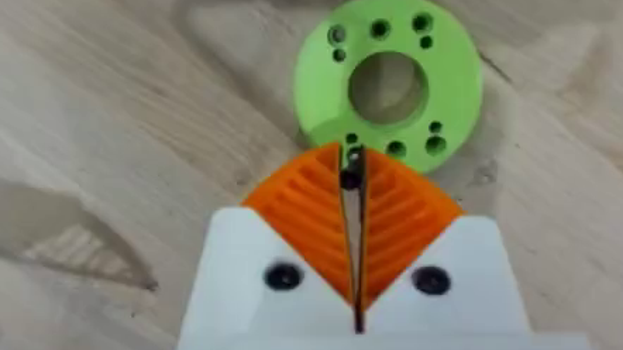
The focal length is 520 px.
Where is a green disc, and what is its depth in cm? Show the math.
Location: (386, 21)
Edges: (300, 53), (480, 100)
Size in pixels = √((480 − 300)² + (100 − 53)²) = 186 px
True size ≈ 8.7 cm
Depth = focal length × true size ÷ size in pixels = 520 × 8.7 ÷ 186 = 24.3 cm
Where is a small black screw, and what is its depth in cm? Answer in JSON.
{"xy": [430, 277], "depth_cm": 13.9}
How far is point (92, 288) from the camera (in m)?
0.288
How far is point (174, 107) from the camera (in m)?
0.263
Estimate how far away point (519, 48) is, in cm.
25.6
